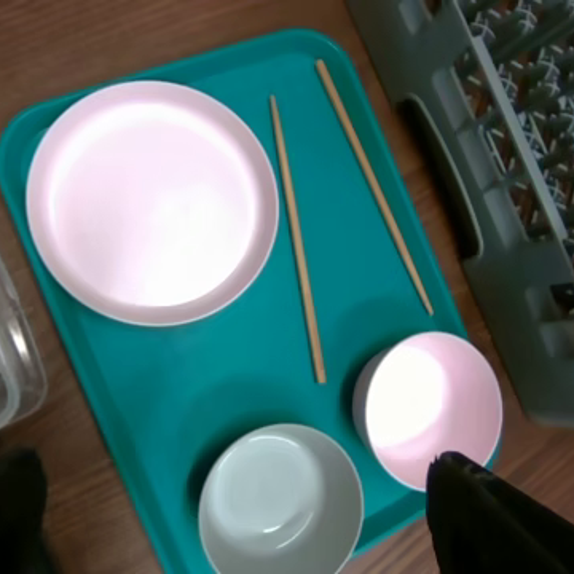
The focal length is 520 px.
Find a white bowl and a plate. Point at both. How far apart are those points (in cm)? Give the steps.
White bowl: at (281, 509), depth ~ 40.1 cm
Plate: at (153, 201), depth ~ 40.4 cm
Gap across the image ~ 25.9 cm
Depth gap = 40.4 - 40.1 = 0.3 cm
Straight-line distance = sqrt(gap across the image**2 + depth gap**2) = sqrt(25.9**2 + 0.3**2) = 25.9 cm
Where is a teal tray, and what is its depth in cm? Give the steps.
Position in the image: (211, 380)
Edges: (78, 379), (424, 234)
Span in pixels = sqrt((424 - 78)**2 + (379 - 234)**2) = 375 px
Physical span ~ 30.5 cm
Depth = focal length * physical span / span in pixels = 520 * 30.5 / 375 = 42.3 cm
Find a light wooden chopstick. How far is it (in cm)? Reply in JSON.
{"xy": [321, 64], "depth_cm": 44.8}
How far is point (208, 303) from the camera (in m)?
0.399
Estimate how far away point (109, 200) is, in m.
0.395
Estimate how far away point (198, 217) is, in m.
0.410
